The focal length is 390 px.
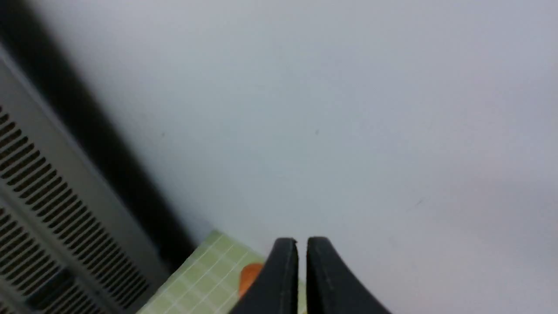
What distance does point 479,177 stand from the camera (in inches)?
10.25

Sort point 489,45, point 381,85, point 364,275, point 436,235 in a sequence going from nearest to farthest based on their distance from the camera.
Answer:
point 489,45 → point 381,85 → point 436,235 → point 364,275

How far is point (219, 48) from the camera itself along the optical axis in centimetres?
36.4

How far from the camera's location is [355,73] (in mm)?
274

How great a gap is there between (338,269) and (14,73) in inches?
32.61

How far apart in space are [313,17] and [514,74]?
12.8 cm

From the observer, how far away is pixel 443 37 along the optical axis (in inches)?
8.38

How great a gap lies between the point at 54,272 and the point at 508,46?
3.110 feet

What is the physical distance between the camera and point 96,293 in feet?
3.100

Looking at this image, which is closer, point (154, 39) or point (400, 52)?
point (400, 52)

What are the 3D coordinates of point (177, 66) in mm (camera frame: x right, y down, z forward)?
(-122, -109, 441)

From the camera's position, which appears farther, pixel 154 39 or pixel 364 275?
pixel 364 275

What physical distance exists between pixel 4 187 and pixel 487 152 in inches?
32.45

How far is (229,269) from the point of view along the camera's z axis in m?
0.774

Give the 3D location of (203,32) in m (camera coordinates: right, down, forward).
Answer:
(-0.077, -0.121, 0.365)

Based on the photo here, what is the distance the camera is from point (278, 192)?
0.497 m

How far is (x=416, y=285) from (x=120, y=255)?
30.37 inches

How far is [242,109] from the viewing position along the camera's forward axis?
0.414 meters

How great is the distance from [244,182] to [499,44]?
39.3 centimetres

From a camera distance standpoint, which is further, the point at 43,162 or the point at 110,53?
the point at 43,162

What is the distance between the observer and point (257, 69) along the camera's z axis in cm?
34.7

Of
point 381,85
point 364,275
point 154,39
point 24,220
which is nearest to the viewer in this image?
point 381,85

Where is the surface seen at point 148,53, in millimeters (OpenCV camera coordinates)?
(-162, -129, 464)
